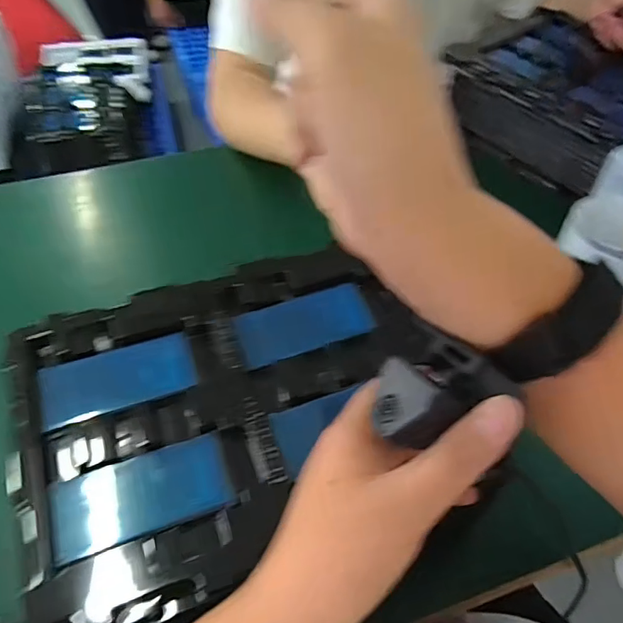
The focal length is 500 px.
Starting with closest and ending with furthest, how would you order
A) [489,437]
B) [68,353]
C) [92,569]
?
[489,437]
[92,569]
[68,353]

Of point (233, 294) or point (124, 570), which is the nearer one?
point (124, 570)

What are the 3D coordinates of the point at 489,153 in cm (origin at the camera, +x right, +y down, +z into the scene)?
(24.0, -19.8, 68.9)

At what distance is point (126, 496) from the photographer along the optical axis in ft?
0.906

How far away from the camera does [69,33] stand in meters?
2.347

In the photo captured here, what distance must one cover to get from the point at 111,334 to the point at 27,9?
7.698 ft

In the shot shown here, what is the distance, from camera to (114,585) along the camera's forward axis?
0.243 m

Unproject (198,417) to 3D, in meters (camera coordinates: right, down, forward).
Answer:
(-0.069, 0.070, 0.308)

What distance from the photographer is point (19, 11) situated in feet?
7.183

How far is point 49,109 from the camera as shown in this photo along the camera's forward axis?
1.562 metres

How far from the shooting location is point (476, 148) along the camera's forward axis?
68.9 centimetres

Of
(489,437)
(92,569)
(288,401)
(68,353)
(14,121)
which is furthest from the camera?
(14,121)

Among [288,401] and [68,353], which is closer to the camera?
[288,401]

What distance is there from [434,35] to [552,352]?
768 millimetres

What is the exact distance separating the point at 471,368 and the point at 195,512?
0.177m

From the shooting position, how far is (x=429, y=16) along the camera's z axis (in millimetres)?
814

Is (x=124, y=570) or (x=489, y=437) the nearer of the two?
(x=489, y=437)

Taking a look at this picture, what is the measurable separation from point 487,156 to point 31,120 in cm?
165.8

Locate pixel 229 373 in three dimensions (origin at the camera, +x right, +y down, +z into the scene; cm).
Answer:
(-5.2, 4.5, 32.7)

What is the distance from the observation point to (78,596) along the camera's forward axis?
23.9 centimetres

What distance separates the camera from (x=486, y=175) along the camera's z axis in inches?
27.52

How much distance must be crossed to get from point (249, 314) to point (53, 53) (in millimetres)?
2054

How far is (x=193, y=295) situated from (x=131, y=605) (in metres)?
0.203
